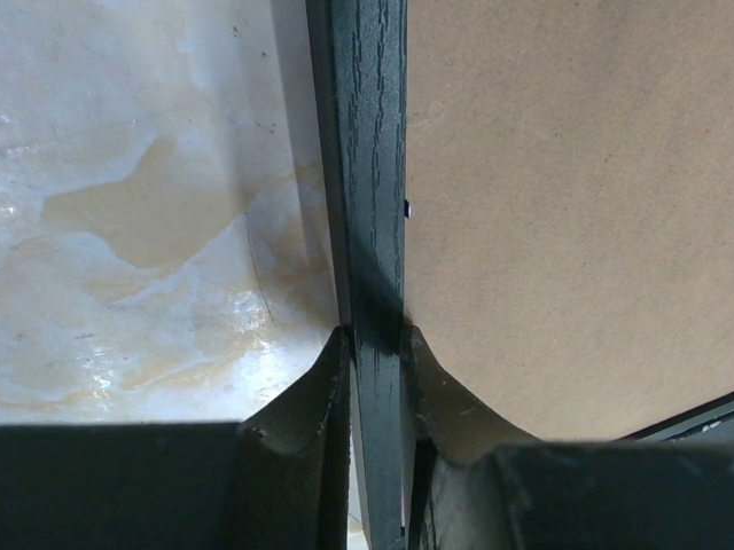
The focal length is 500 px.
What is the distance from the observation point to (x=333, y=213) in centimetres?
12.0

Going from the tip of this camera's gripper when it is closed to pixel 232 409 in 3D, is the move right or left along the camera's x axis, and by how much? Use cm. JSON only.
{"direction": "left", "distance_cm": 4.6}

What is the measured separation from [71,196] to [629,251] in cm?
16.1

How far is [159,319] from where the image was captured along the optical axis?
128 millimetres

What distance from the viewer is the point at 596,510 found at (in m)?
0.030

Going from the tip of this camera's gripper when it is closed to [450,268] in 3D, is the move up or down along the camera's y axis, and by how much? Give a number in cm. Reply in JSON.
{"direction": "up", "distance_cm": 2.1}

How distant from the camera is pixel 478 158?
12.1 cm

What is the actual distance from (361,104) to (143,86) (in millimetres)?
41

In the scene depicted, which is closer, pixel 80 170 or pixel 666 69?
pixel 80 170

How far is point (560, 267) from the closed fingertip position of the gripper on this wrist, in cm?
6.2

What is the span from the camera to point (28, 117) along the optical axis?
0.090m

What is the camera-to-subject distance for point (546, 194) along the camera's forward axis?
135mm

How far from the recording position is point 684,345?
0.222 meters

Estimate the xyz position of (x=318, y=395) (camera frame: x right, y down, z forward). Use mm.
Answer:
(-9, 22, 92)

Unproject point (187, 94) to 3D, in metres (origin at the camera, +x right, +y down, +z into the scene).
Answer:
(-0.035, -0.035, 0.097)

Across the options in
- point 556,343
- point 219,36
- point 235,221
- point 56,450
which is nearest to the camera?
point 56,450

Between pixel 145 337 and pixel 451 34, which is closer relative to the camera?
pixel 451 34

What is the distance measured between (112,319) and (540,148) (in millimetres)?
115

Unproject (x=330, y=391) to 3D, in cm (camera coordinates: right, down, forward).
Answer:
(-0.7, 2.2, 9.4)

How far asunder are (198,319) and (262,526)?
0.323 ft

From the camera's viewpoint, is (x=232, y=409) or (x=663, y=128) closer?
(x=663, y=128)

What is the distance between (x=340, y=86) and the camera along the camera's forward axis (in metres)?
0.096

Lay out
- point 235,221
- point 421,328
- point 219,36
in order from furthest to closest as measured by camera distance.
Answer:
point 421,328
point 235,221
point 219,36

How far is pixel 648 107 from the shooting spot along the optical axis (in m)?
0.128

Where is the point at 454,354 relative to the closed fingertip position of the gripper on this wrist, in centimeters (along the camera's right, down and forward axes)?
(2.6, 0.8, 1.7)

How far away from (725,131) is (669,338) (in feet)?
0.335

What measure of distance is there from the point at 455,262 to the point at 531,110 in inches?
1.77
